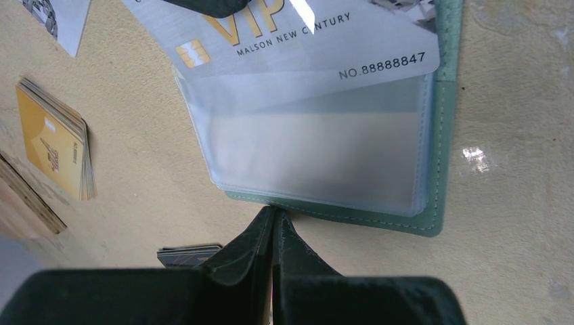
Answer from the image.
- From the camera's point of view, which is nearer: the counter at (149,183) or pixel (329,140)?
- pixel (329,140)
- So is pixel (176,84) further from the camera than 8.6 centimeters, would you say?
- yes
